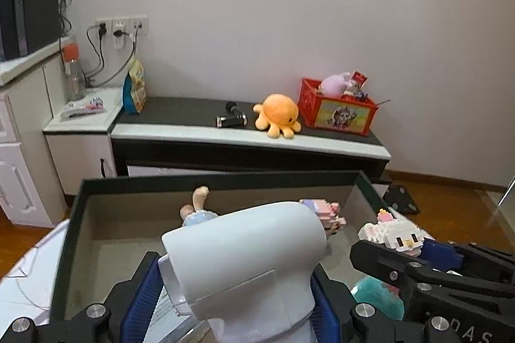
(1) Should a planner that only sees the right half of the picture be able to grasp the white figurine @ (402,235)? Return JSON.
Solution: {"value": "yes"}
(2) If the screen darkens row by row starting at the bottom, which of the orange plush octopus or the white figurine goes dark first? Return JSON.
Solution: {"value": "the white figurine"}
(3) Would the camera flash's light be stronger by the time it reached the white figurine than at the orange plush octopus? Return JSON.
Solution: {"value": "yes"}
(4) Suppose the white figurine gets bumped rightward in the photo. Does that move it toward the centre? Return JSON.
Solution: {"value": "no"}
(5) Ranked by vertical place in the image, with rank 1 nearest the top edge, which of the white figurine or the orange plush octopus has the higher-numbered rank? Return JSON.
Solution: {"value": "the white figurine"}
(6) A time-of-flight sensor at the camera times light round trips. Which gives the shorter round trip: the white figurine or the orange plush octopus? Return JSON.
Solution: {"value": "the white figurine"}
